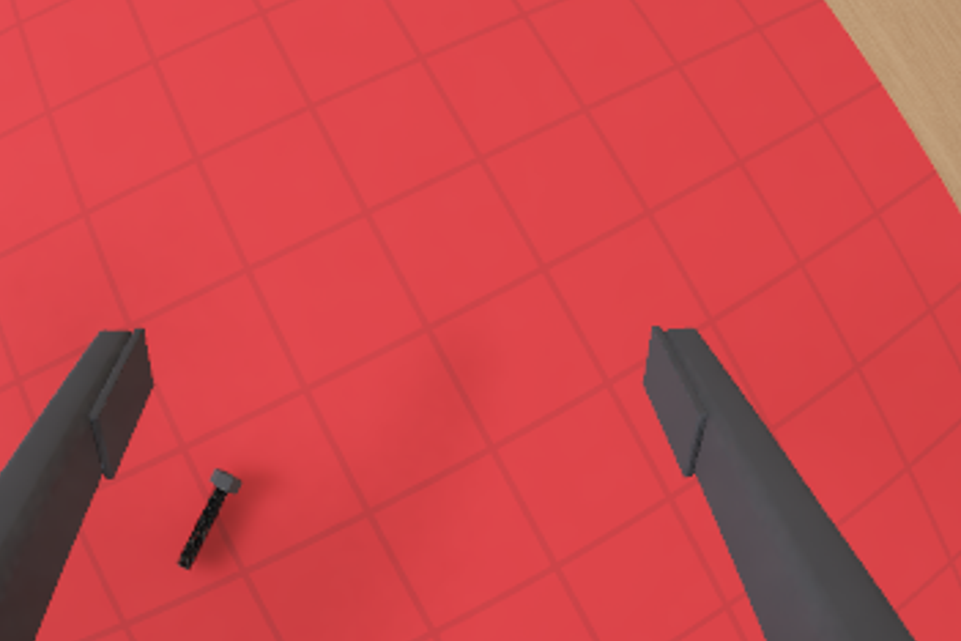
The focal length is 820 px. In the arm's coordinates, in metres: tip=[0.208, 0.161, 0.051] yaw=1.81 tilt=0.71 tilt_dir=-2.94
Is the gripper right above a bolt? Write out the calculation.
Bolt: pixel (209, 516)
Going straight down, the gripper lands at: (387, 402)
Error right in the image ≈ -0.042 m
Error up in the image ≈ -0.028 m
Image right, in the arm's axes = (cos(yaw), sin(yaw)) = (cos(1.81), sin(1.81)) = (-0.237, 0.972)
Image up, in the arm's axes = (-sin(yaw), cos(yaw)) = (-0.972, -0.237)
Move = error right × image right + error up × image up = -0.042 × (-0.237, 0.972) + (-0.028) × (-0.972, -0.237) = (0.037, -0.034) m
New position = tip + move = (0.208, 0.161) + (0.037, -0.034) = (0.245, 0.127) m
Distance to move = √(0.037² + (-0.034)²) = 0.050 m
Lined up (within 0.02 m)? 0.050 ≥ 0.02, so no
